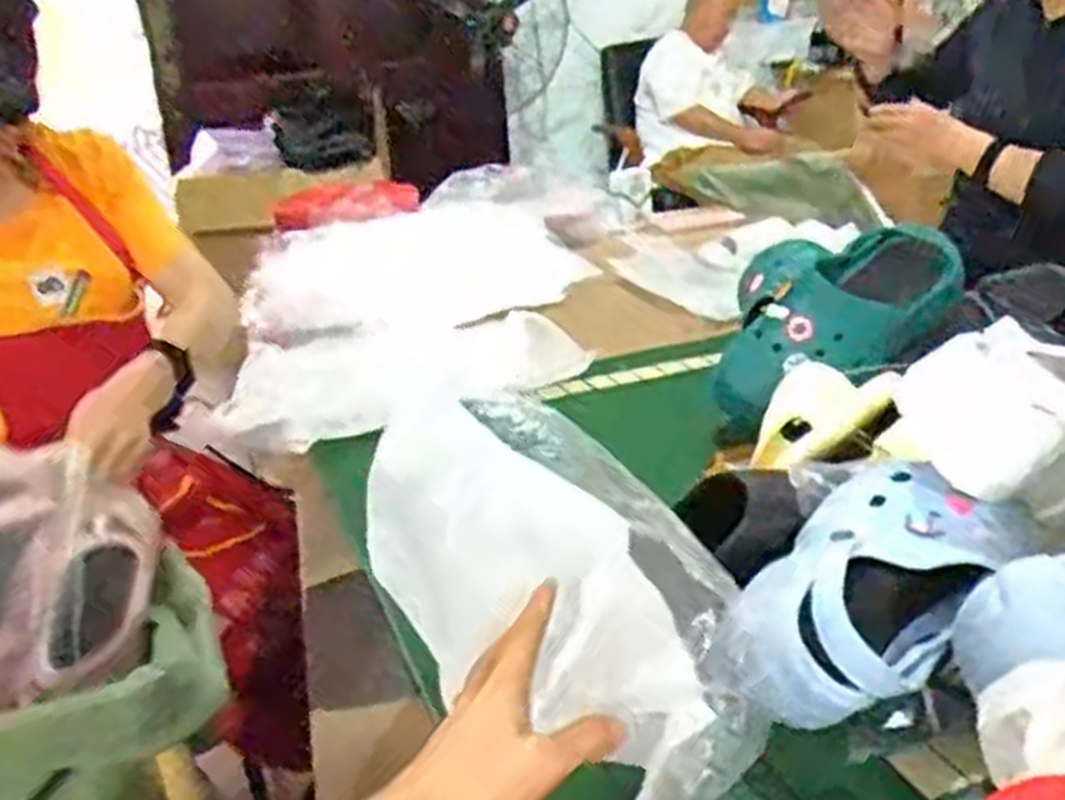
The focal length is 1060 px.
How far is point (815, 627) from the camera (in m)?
0.628
